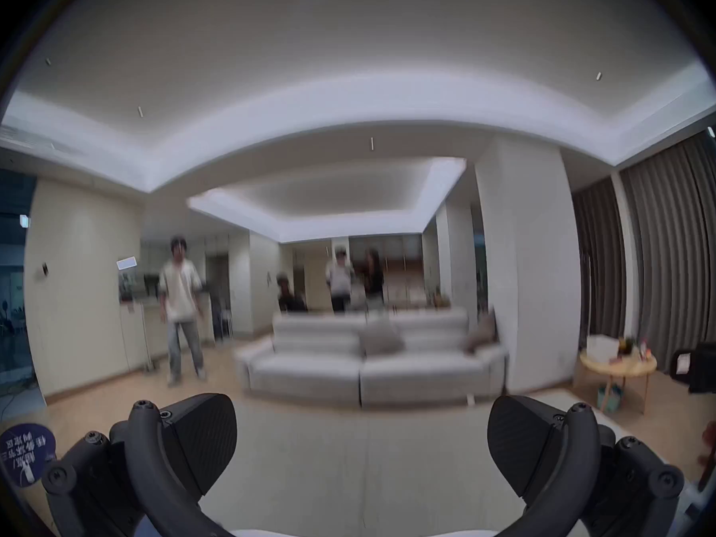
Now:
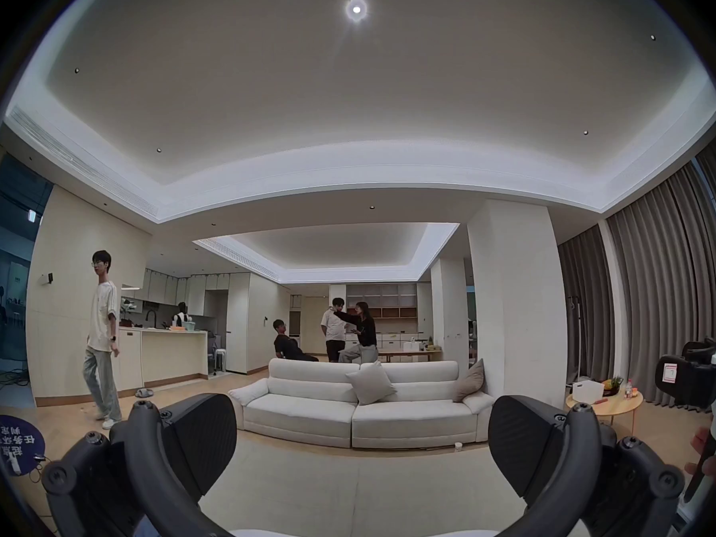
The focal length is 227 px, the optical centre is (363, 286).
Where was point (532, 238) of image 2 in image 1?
[545, 184]
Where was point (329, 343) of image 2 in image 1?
[334, 299]
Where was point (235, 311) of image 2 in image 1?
[237, 273]
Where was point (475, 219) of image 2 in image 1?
[483, 159]
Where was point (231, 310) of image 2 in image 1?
[232, 272]
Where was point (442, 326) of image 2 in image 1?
[449, 275]
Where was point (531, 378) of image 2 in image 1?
[544, 331]
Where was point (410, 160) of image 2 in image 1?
[411, 98]
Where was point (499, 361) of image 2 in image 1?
[511, 312]
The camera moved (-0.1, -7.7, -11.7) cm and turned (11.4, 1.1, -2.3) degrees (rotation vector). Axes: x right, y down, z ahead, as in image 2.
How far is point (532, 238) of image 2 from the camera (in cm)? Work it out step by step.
Same point in image 1: (545, 184)
Lens distortion: too large to triangulate
Depth by eye ≈ 180.7 cm
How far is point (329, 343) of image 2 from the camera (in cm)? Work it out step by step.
Same point in image 1: (334, 299)
Lens distortion: small
Without the rotation = (334, 299) rotated by (-11.4, -1.1, 2.3) degrees = (327, 344)
Shift in x = 327 − 329 = -2 px, too small to triangulate
Depth by eye ≈ 428.4 cm
